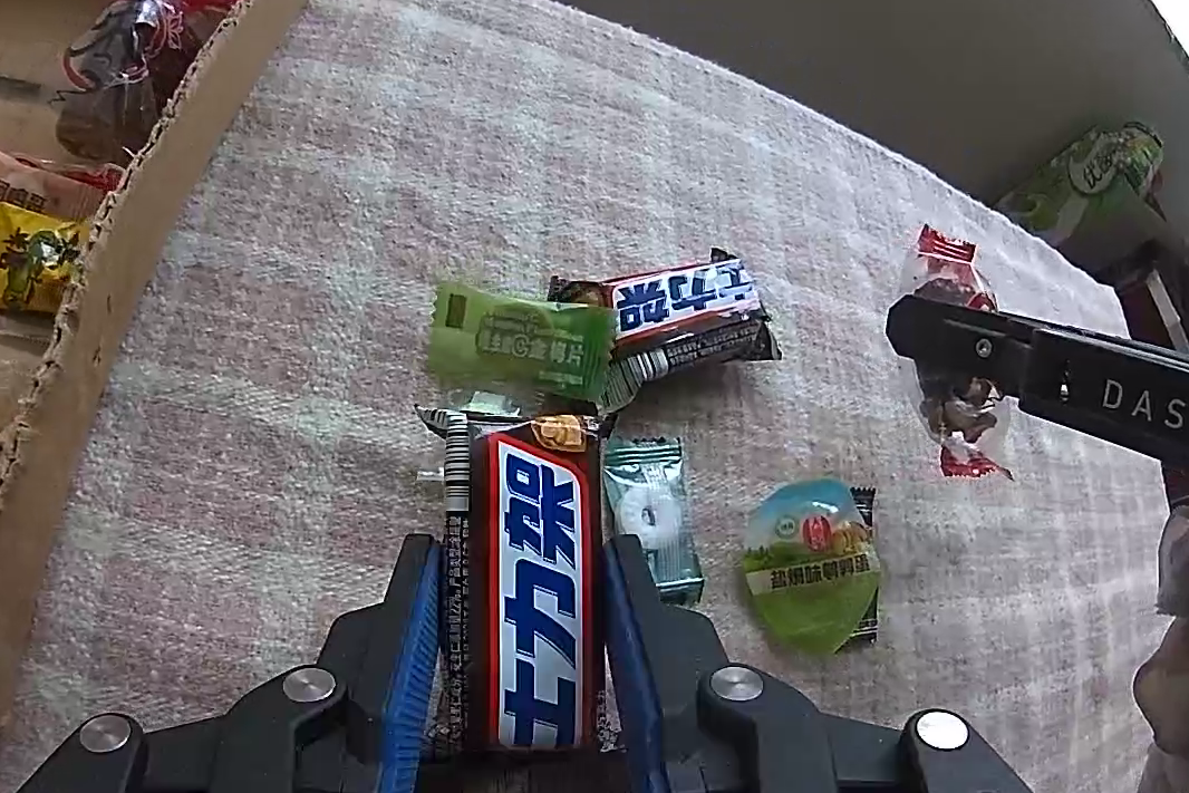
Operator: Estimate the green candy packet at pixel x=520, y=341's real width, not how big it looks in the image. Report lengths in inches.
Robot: 1.0 inches.
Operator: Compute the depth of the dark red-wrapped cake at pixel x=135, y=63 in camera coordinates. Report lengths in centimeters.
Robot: 13.8 centimeters.
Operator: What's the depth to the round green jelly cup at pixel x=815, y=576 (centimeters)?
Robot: 17.6 centimeters.
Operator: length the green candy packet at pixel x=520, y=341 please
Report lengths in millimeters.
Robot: 48 millimeters.
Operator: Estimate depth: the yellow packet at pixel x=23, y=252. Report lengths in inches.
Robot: 5.3 inches.
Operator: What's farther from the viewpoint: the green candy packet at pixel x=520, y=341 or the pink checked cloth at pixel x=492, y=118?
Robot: The pink checked cloth.
